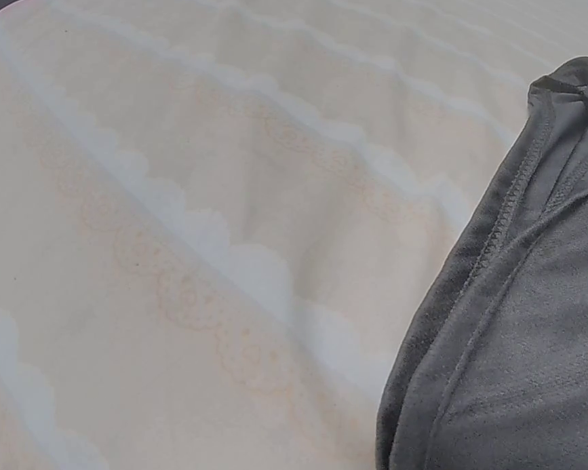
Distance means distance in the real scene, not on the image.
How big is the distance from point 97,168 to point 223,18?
0.577 feet

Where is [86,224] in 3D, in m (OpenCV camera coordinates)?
(-0.081, -0.006, 0.137)

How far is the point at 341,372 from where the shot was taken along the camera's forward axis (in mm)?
93

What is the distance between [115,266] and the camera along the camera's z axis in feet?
0.402

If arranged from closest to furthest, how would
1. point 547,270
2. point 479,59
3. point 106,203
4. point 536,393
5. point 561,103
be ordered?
1. point 536,393
2. point 547,270
3. point 106,203
4. point 561,103
5. point 479,59

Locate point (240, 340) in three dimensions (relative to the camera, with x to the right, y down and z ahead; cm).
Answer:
(-1.6, 3.0, 10.1)

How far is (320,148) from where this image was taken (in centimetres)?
15.5

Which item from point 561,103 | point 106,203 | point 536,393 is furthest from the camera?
point 561,103

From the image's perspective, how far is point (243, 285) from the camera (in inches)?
4.45

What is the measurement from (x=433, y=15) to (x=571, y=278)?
0.932ft

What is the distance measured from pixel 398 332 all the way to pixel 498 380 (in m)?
0.033

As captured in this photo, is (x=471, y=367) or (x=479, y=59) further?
(x=479, y=59)

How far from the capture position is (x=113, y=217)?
0.137 metres

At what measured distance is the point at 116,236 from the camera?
5.16 inches

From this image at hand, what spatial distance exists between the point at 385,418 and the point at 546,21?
0.494 m

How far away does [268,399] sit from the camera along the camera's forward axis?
0.090 meters

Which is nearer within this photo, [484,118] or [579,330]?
[579,330]

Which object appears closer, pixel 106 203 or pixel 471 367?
pixel 471 367

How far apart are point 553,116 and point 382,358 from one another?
173 millimetres

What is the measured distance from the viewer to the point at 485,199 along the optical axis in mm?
131

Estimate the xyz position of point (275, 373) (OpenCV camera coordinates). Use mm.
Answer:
(-6, 38, 94)

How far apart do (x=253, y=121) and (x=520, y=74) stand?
7.85 inches

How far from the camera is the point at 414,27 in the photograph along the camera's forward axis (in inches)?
10.30
